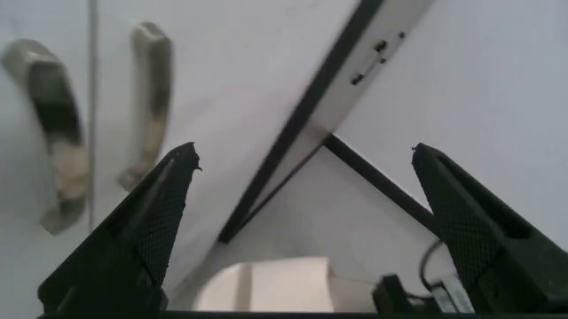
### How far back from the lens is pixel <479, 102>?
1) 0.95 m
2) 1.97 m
1) 0.95 m

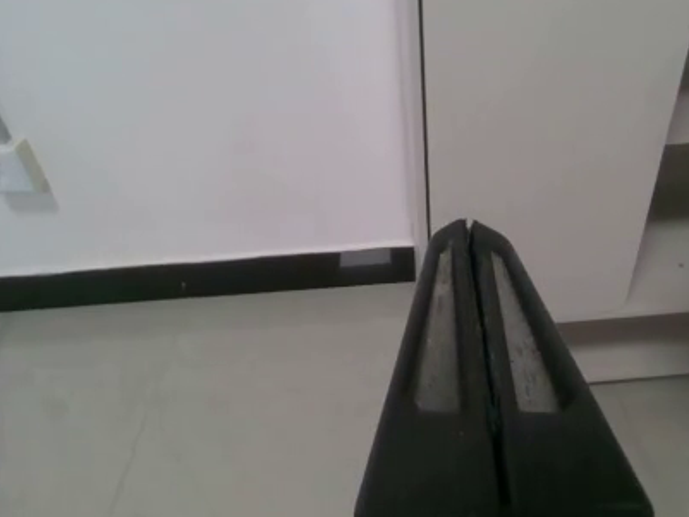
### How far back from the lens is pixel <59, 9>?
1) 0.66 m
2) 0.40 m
1) 0.66 m

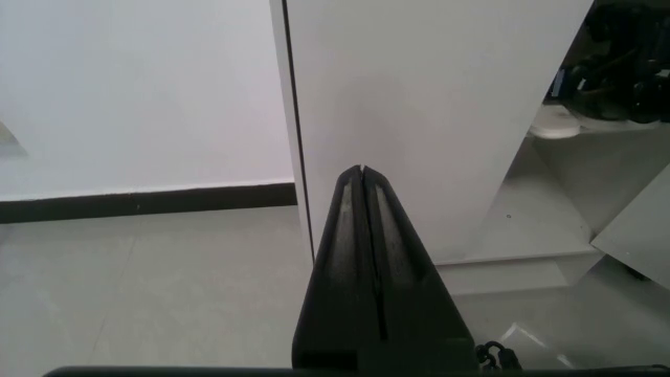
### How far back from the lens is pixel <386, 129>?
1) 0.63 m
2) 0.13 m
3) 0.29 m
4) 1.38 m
3) 0.29 m

